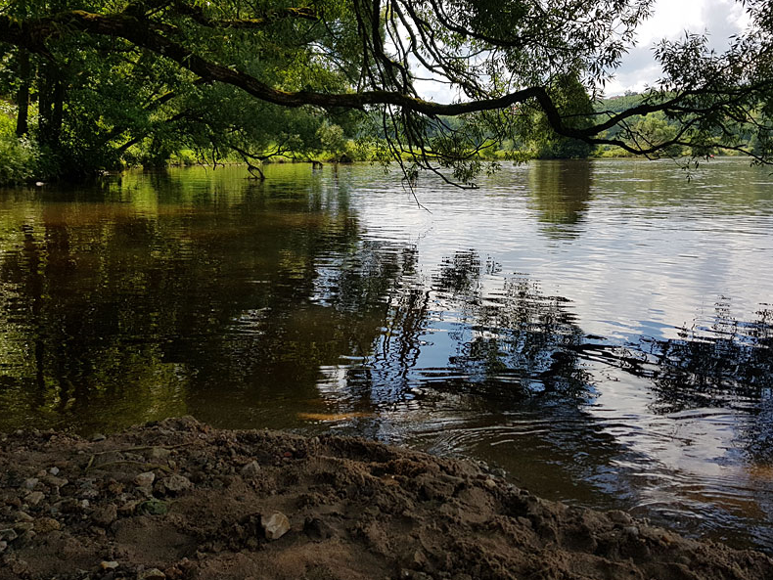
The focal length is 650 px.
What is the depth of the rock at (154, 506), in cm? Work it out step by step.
Opposite edges: (140, 504), (167, 509)
True size ≈ 15.4 cm
Apparent size = √((167 − 140)² + (509 − 504)²) = 27 px
Depth = focal length × true size ÷ apparent size = 650 × 15.4 ÷ 27 = 370.7 cm
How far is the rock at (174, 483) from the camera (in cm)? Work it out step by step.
Opposite edges: (161, 484), (191, 484)
True size ≈ 18.1 cm
Apparent size = 191 − 161 = 30 px
Depth = focal length × true size ÷ apparent size = 650 × 18.1 ÷ 30 = 392.2 cm
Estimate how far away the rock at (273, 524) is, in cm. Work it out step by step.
Opposite edges: (262, 529), (289, 520)
True size ≈ 14.9 cm
Apparent size = √((289 − 262)² + (529 − 520)²) = 28 px
Depth = focal length × true size ÷ apparent size = 650 × 14.9 ÷ 28 = 345.9 cm
